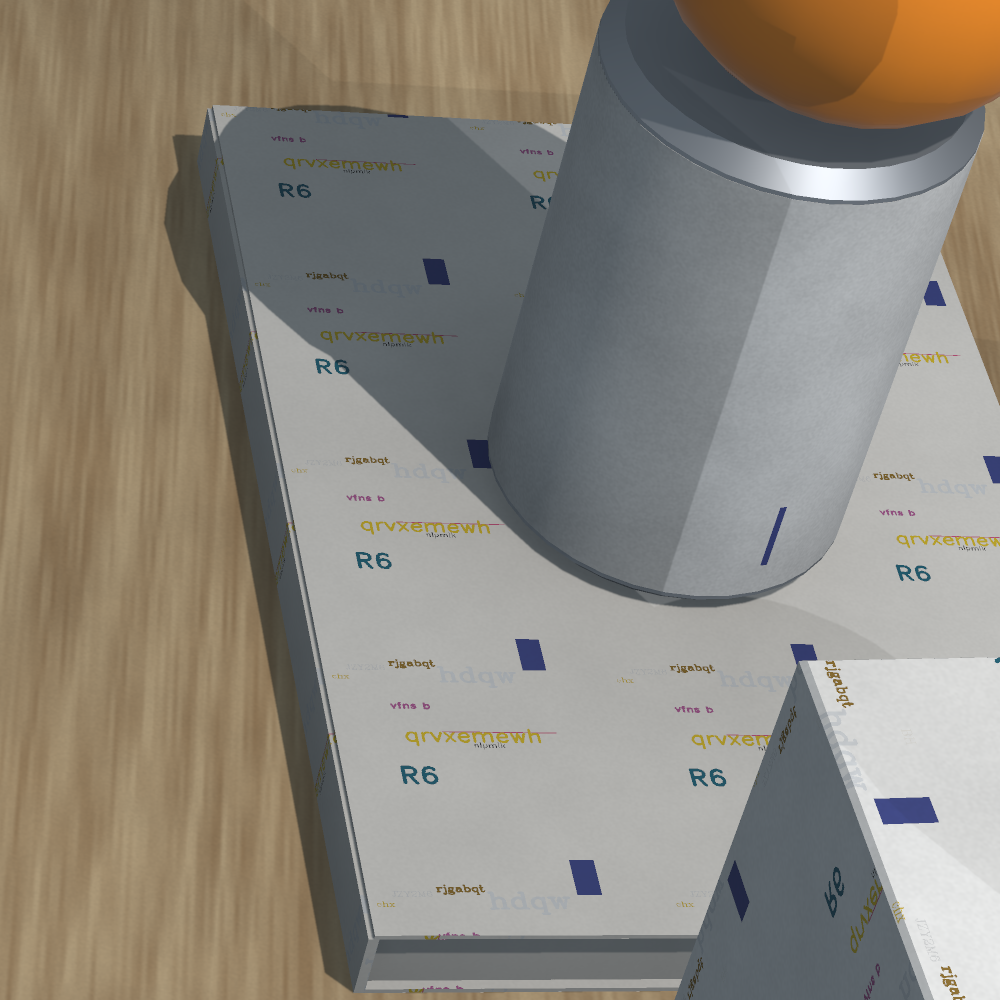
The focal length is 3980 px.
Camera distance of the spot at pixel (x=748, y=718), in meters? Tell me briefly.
About 0.765 m.

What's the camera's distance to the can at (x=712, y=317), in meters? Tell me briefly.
About 0.732 m from the camera.

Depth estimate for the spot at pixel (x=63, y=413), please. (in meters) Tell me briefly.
Depth: 0.812 m.

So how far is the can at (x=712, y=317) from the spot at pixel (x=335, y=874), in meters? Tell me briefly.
approx 0.124 m

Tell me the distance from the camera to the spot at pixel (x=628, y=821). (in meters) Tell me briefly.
Somewhere near 0.739 m.

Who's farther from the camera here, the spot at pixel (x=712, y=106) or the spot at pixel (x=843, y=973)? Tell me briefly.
The spot at pixel (x=712, y=106) is deeper.

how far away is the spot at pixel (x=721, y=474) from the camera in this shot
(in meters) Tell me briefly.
0.757 m, roughly.

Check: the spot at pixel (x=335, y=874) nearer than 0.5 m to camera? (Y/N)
N

